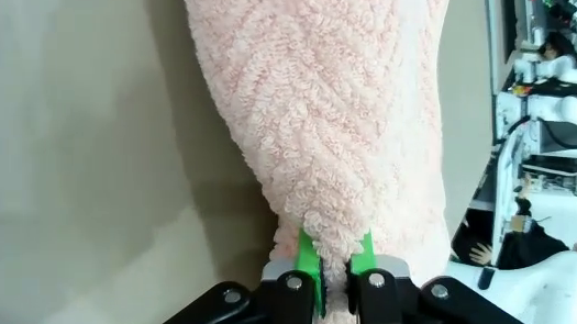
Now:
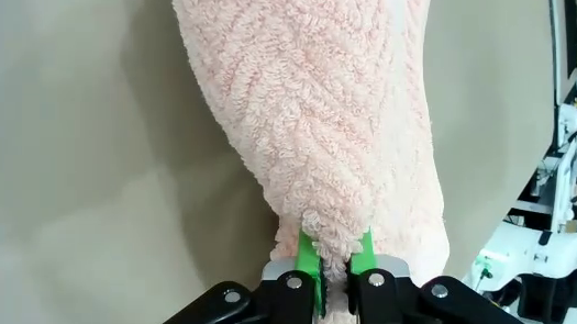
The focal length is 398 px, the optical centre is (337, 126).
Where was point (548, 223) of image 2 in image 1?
[491, 222]
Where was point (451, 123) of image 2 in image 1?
hidden
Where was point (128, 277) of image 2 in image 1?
out of view
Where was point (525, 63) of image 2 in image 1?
[451, 71]
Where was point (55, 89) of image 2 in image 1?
out of view
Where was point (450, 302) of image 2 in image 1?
on the gripper
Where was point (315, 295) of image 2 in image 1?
on the gripper
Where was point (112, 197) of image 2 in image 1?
out of view
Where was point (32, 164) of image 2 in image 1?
out of view
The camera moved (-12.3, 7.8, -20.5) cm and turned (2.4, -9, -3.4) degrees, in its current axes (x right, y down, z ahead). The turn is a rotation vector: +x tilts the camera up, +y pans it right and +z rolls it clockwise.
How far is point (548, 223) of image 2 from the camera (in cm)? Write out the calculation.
Same point in image 1: (491, 222)
Lens distortion: too large to triangulate
Estimated depth: about 192.4 cm
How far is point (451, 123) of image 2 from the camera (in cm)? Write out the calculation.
Same point in image 1: hidden, so can't triangulate
Estimated depth: about 42.3 cm
